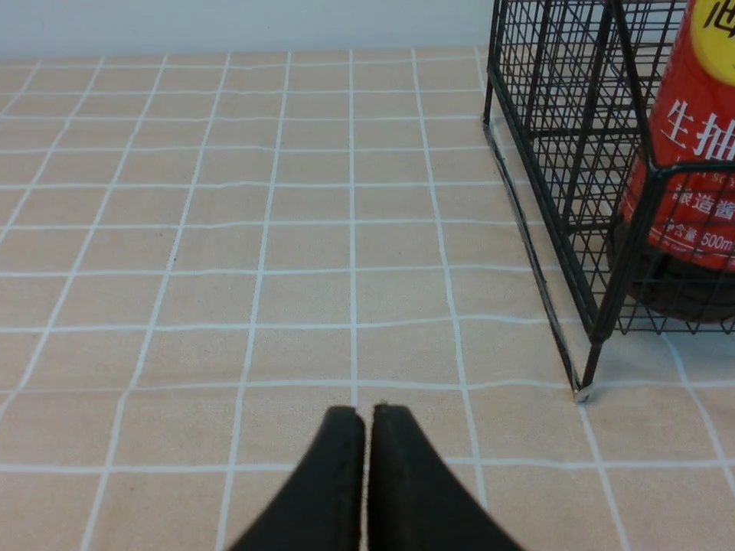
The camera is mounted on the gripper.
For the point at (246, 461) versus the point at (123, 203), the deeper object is the point at (123, 203).
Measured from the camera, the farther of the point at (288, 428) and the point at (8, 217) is the point at (8, 217).
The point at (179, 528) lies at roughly 23.5 centimetres from the camera.
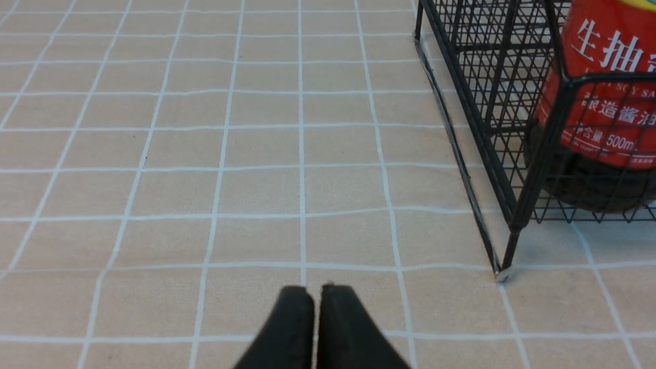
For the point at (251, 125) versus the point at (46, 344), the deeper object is the point at (251, 125).
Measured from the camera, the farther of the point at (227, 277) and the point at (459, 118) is the point at (459, 118).
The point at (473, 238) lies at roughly 30.4 centimetres from the camera.
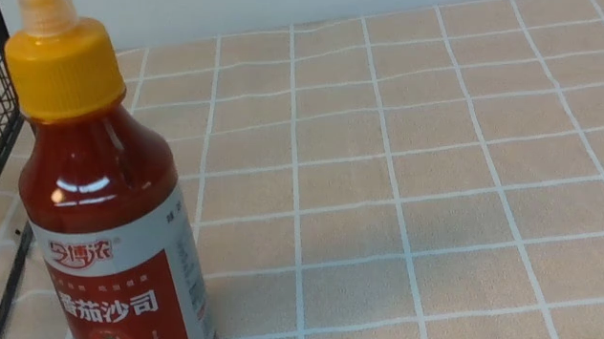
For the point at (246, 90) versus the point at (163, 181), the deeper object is the point at (246, 90).
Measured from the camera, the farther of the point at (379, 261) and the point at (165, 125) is the point at (165, 125).
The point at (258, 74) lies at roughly 53.9 centimetres from the camera.
